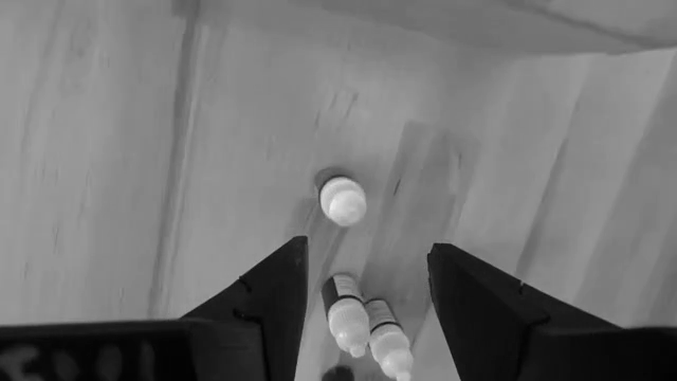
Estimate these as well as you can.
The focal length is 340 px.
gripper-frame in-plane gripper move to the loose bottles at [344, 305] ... 9 mm left, then 41 mm down
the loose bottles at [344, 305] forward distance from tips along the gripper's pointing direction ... 27 mm
